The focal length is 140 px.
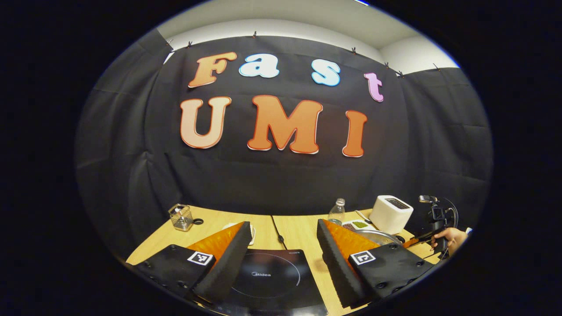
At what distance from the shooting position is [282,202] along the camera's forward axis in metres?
0.731

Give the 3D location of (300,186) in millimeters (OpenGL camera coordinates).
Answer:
(109, -168, -720)

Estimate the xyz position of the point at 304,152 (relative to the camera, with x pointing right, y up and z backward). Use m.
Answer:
(0.125, 0.035, -0.690)

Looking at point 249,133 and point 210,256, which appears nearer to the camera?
point 210,256

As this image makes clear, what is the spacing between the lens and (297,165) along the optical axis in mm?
701

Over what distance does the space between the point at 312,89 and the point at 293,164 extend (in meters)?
0.462

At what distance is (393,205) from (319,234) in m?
0.605

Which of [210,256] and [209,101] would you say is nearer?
[210,256]

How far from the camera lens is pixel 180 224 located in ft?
1.336

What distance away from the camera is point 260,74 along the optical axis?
0.626m

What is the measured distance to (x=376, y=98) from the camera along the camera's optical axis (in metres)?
0.649

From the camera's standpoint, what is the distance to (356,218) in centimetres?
62.5

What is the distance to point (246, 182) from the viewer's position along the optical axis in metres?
0.707

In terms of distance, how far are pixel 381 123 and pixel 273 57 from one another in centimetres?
77.9

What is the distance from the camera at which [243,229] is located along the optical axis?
0.119 m

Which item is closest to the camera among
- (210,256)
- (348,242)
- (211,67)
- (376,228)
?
(210,256)

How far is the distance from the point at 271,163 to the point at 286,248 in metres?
0.453
